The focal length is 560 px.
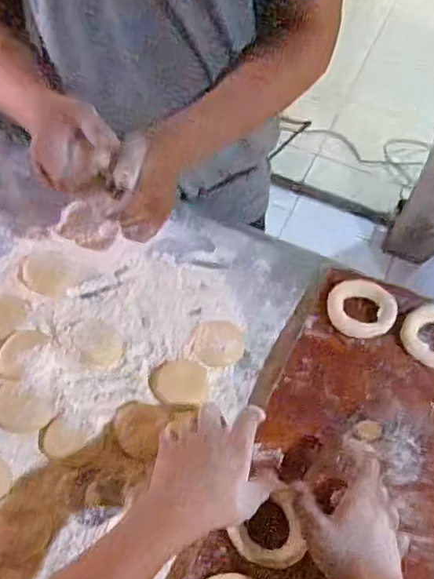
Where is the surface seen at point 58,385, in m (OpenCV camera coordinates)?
(-0.174, 0.108, 0.601)

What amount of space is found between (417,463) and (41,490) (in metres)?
0.390

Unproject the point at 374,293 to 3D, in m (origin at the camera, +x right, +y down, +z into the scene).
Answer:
(0.191, 0.010, 0.683)

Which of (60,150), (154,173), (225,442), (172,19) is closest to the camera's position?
(225,442)

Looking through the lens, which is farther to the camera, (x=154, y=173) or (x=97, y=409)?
(x=154, y=173)

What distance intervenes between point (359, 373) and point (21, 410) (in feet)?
1.247

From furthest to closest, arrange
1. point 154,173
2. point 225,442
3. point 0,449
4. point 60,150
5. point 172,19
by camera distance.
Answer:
1. point 154,173
2. point 172,19
3. point 60,150
4. point 0,449
5. point 225,442

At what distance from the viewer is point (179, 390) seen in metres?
0.620

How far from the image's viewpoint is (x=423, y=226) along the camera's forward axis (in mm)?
2011

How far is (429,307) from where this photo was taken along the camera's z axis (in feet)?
2.251

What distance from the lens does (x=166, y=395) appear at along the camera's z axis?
2.012ft

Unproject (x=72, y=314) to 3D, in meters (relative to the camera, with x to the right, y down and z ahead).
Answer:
(-0.171, 0.034, 0.665)

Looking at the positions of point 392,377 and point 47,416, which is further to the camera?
point 392,377

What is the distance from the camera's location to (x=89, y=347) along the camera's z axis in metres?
0.637

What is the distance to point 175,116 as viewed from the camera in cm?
75.0

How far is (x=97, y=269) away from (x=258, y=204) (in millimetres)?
316

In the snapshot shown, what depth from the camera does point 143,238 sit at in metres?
0.675

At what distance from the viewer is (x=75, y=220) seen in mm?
779

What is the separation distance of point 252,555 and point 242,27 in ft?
1.960

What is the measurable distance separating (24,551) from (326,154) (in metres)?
2.280

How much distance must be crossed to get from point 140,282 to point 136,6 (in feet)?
0.998

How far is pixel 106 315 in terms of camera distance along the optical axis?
2.210ft

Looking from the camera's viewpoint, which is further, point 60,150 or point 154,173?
point 154,173
